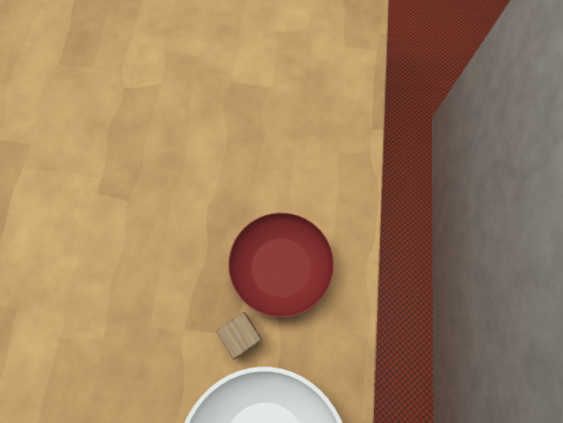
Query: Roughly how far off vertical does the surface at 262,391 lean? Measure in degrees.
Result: 45
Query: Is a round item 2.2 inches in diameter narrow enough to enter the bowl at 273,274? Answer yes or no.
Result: Yes
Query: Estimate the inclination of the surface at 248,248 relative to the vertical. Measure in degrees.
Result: 51
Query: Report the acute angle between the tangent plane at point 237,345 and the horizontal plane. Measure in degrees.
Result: 0
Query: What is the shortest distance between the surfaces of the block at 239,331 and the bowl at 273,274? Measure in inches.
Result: 0.3
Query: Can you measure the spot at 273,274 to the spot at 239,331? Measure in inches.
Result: 3.2
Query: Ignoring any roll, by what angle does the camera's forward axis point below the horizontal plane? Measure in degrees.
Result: 72
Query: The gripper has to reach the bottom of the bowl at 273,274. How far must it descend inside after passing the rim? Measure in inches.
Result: 1.1
